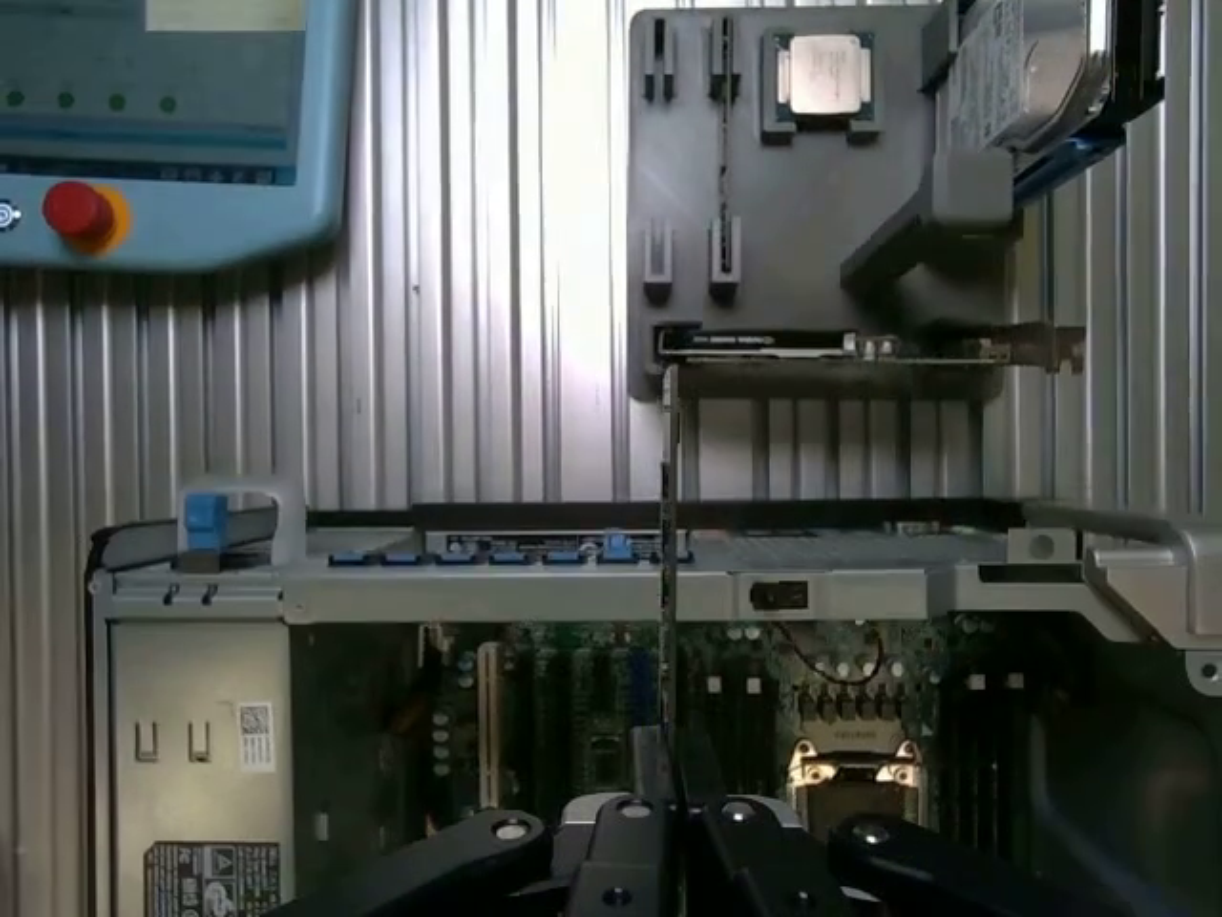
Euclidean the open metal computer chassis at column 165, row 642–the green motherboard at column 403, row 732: 121mm
